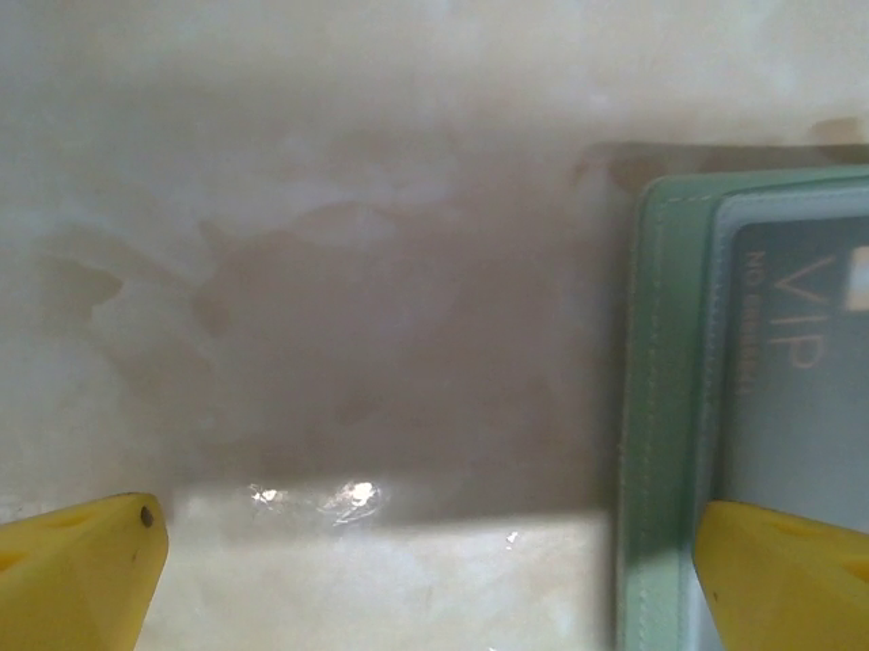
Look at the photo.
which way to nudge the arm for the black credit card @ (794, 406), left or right Right!
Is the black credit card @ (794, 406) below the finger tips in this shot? No.
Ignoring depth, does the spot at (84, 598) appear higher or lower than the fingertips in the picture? The spot at (84, 598) is lower in the picture.
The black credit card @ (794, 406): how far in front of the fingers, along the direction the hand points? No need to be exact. Close to 1 cm.
